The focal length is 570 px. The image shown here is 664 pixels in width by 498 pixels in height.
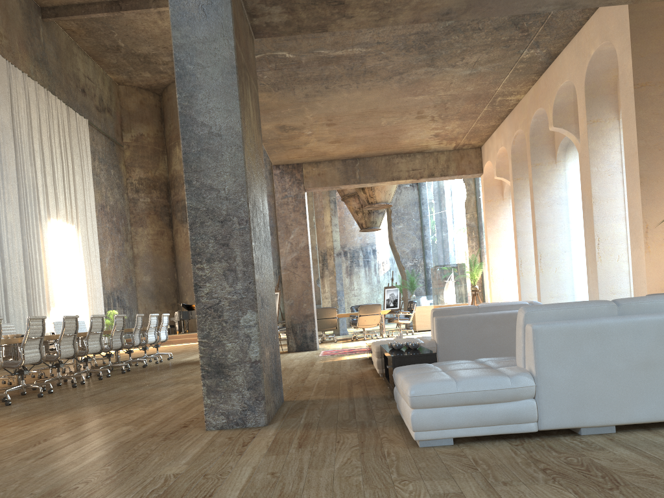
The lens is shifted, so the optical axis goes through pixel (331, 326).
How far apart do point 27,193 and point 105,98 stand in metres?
8.93

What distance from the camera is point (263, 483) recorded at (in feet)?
8.76

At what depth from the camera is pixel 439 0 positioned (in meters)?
4.70

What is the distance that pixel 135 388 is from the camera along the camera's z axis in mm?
7305

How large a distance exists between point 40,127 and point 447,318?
16734 mm

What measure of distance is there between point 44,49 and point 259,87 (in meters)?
15.3

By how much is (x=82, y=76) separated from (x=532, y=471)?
24.0m

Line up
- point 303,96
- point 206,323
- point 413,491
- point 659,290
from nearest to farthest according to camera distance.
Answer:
point 413,491 < point 206,323 < point 659,290 < point 303,96

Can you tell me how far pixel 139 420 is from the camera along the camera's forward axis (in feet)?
15.6

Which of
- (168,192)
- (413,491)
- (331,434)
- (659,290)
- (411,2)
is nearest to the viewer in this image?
(413,491)

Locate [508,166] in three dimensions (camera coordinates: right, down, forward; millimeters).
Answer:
(3291, -2974, 10652)

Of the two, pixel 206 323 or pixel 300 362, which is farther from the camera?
pixel 300 362

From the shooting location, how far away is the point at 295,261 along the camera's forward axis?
461 inches

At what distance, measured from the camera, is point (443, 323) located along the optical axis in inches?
250

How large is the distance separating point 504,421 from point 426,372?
1.84 ft

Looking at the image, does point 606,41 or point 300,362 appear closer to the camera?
point 606,41

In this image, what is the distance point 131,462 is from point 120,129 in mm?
25165

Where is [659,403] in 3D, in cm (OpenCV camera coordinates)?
(175, 42, 305)

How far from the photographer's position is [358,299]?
2512cm

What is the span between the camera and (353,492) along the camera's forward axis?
2432 mm

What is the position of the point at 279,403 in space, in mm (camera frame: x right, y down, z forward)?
(-445, 656, 4862)

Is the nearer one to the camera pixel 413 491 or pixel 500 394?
pixel 413 491

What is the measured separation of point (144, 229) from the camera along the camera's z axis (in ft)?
84.5
